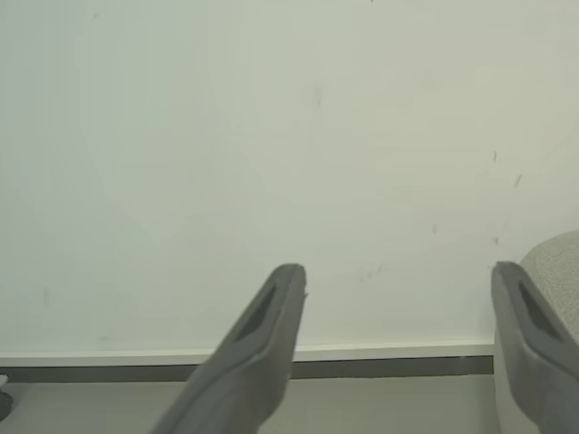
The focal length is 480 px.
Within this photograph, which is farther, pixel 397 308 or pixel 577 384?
pixel 397 308

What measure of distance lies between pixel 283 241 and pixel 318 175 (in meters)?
0.120

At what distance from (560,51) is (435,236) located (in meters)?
0.294

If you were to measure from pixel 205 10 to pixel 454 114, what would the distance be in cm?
33.9

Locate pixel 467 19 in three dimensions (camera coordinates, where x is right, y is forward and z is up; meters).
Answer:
(0.213, 0.557, 0.243)

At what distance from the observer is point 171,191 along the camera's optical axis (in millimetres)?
764

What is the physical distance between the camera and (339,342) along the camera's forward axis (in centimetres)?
78.0

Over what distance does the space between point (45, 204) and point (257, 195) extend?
1.121 feet

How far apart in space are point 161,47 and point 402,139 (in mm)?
334

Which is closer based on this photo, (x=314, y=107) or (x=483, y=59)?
(x=483, y=59)

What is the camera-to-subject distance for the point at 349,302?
0.747 meters

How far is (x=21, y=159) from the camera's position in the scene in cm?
81.5

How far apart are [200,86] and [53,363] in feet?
1.955

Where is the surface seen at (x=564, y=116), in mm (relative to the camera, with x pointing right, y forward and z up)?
(350, 555, 136)

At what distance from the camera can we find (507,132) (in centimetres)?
58.5

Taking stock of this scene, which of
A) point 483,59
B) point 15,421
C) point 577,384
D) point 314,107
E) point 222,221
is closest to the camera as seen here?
point 577,384

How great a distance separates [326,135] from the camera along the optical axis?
0.662 m

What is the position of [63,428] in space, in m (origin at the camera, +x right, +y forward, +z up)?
(-0.375, 0.857, -0.357)

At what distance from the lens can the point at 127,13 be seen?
27.00 inches

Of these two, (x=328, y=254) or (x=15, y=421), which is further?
(x=15, y=421)

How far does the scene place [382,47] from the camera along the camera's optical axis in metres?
0.601

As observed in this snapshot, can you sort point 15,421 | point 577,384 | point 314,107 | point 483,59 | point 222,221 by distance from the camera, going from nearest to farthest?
1. point 577,384
2. point 483,59
3. point 314,107
4. point 222,221
5. point 15,421

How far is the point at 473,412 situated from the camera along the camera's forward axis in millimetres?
664
